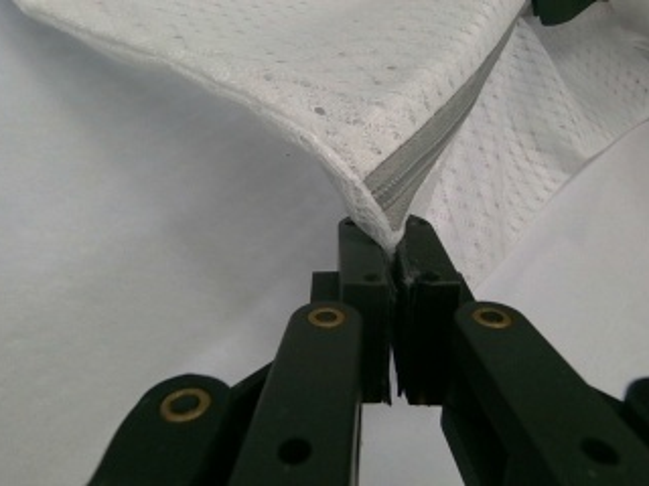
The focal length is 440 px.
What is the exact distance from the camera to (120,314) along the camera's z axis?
0.12m

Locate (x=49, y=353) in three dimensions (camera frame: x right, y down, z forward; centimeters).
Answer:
(-6.7, 2.7, 10.9)

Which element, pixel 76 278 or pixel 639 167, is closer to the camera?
pixel 76 278

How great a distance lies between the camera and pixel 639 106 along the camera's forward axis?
0.24 metres

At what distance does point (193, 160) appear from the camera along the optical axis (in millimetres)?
137

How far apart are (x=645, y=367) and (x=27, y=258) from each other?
230mm

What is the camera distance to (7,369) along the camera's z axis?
0.345ft

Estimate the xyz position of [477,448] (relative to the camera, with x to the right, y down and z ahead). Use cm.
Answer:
(2.4, 3.3, 6.9)

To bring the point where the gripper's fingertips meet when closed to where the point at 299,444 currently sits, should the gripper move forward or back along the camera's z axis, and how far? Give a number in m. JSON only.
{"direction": "back", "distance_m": 0.060}

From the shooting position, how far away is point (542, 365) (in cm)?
6.1

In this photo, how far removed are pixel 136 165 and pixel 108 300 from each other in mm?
40

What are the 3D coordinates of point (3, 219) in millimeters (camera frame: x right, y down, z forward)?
(-82, -6, 114)

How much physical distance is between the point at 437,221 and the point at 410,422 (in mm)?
70

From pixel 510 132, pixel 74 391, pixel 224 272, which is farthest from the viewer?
pixel 510 132

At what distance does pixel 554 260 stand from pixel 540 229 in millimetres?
14

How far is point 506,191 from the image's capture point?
180 mm

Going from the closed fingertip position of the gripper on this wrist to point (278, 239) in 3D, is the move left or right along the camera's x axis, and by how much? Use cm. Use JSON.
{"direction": "left", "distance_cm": 2.7}

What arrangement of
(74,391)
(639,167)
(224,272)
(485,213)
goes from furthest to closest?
(639,167) → (485,213) → (224,272) → (74,391)

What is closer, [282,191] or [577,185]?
[282,191]

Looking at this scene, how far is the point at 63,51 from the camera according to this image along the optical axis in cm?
13.2

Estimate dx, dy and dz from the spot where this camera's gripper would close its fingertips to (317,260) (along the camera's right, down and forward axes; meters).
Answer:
(-0.015, 0.003, 0.030)

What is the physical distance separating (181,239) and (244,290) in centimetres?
2.3

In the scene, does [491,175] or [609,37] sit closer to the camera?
[491,175]

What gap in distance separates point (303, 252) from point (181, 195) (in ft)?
0.13

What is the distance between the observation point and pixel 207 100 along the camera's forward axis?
144 mm

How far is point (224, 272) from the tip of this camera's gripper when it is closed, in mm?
47

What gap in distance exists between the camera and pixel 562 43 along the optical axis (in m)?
0.23
